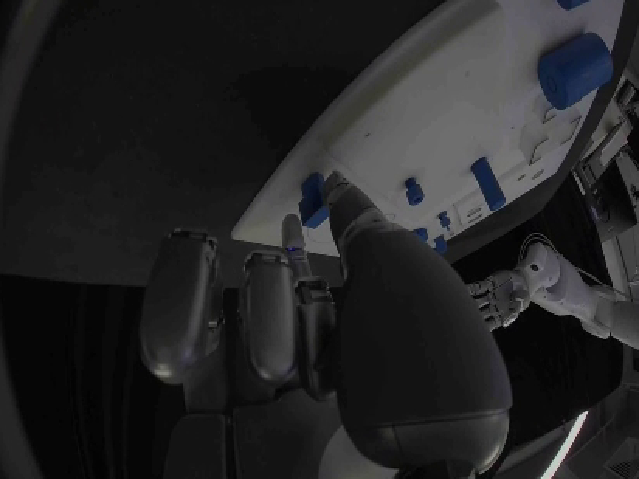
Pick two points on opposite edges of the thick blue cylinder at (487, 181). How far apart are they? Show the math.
Actual size ≈ 3.8 cm
Edges: (478, 161), (499, 207)
Apparent size = sqrt((499 - 478)^2 + (207 - 161)^2) = 51 px
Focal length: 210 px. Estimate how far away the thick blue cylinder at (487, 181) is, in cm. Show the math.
Distance from the camera = focal length * actual size / apparent size = 210 * 3.8 / 51 = 15.6 cm
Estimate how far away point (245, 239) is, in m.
0.186
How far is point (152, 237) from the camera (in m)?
0.142
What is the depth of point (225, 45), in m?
0.065
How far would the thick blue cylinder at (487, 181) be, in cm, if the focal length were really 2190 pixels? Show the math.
Distance from the camera = focal length * actual size / apparent size = 2190 * 3.8 / 51 = 163.2 cm
